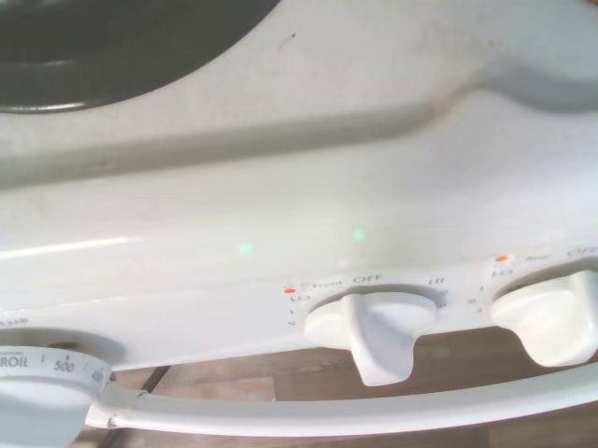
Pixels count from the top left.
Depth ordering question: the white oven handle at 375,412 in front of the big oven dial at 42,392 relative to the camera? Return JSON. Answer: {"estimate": false}
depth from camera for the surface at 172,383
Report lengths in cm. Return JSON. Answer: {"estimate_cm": 110.0}
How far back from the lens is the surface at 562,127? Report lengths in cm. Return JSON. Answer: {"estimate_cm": 15.1}
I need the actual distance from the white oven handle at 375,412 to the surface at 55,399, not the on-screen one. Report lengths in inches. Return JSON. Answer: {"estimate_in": 6.4}
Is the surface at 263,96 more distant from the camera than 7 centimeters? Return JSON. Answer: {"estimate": true}
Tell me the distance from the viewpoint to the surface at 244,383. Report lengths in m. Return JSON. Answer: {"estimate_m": 1.092}
